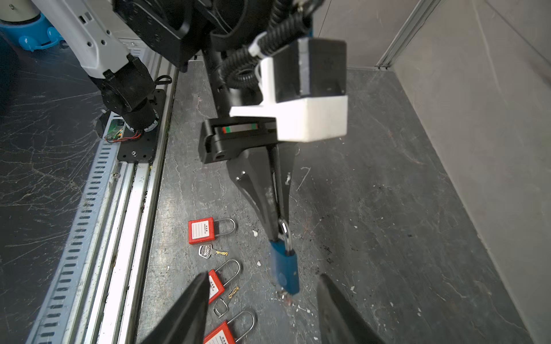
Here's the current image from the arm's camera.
* **point (174, 275) distance to camera:** 34.0 cm
* **point (296, 225) depth:** 40.3 cm
* **point (325, 312) depth value:** 7.8 cm
* **Euclidean distance point (468, 164) to point (296, 225):** 46.4 cm
* **point (267, 274) distance from lens:** 35.7 cm
